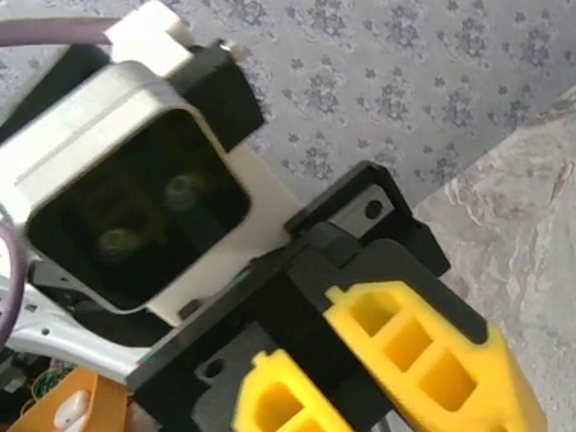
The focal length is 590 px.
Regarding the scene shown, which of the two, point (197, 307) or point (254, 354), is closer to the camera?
point (254, 354)

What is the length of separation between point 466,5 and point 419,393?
63.2 centimetres

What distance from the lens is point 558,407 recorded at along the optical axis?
0.429 metres

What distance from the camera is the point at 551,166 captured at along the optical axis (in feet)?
1.962

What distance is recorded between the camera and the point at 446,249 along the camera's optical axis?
2.044 ft

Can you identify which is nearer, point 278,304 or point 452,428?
point 452,428

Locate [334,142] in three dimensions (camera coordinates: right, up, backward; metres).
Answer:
(0.058, 0.088, -0.721)

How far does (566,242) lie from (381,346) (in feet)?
1.501

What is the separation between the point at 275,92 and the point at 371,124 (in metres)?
0.123

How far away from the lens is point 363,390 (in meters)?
0.171

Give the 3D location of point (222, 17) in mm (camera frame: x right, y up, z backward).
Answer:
(-66, 205, -631)

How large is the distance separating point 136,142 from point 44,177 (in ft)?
0.062

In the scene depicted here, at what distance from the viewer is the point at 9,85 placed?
635mm

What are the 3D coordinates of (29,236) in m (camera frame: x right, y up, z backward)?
(-0.050, -0.004, -0.119)

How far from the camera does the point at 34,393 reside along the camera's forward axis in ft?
3.400

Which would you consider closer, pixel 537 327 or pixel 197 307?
pixel 197 307

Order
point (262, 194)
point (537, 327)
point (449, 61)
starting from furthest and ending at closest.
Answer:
point (449, 61) → point (537, 327) → point (262, 194)

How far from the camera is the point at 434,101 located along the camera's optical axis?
2.344 ft

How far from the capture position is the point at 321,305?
14.2cm

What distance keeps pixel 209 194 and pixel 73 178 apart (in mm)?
30

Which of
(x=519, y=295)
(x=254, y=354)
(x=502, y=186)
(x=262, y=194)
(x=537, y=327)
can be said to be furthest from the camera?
(x=502, y=186)

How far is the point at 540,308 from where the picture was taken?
1.626ft

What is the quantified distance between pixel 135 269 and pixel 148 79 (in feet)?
0.137
